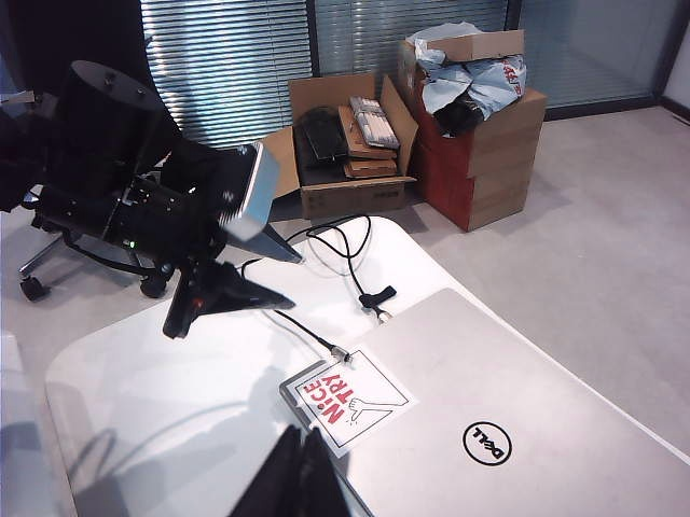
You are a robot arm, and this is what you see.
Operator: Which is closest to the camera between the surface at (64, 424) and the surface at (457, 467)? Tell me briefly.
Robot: The surface at (457, 467) is closer to the camera.
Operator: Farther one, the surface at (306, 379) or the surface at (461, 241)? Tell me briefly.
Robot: The surface at (461, 241), it's more distant.
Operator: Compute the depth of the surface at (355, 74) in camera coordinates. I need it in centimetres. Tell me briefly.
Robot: Roughly 217.8 cm from the viewpoint.
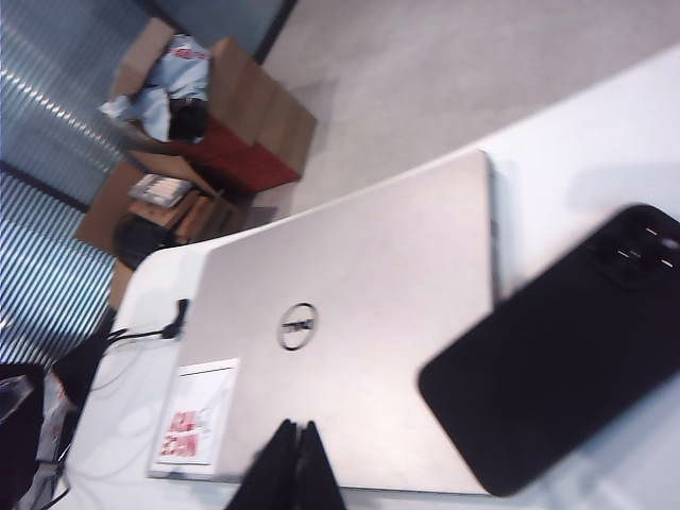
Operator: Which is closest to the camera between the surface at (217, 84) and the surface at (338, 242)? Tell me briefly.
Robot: The surface at (338, 242) is closer to the camera.
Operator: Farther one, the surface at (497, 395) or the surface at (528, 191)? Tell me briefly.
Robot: The surface at (528, 191), it's more distant.
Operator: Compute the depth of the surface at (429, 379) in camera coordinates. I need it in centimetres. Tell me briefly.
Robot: Roughly 27.6 cm from the viewpoint.
